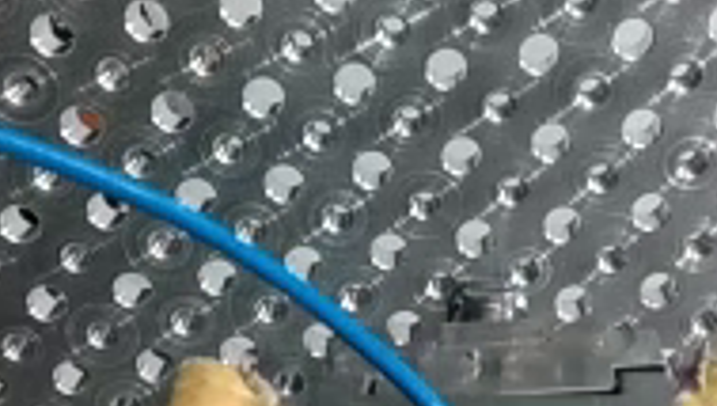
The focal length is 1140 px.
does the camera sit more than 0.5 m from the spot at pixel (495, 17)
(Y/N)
N
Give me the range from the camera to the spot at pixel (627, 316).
About 0.254 m
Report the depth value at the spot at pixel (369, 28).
About 0.236 m
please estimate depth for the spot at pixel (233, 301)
About 0.260 m
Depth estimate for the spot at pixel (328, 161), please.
About 0.247 m
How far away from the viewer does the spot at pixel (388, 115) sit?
About 0.242 m
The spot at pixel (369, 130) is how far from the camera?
About 0.243 m
